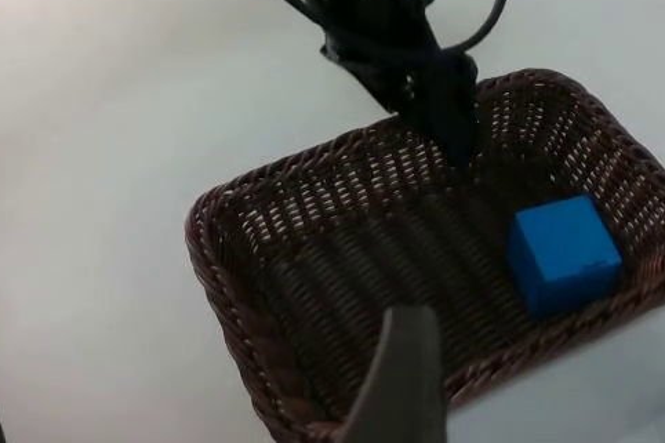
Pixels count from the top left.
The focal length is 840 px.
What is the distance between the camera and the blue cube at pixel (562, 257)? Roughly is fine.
~507 mm.
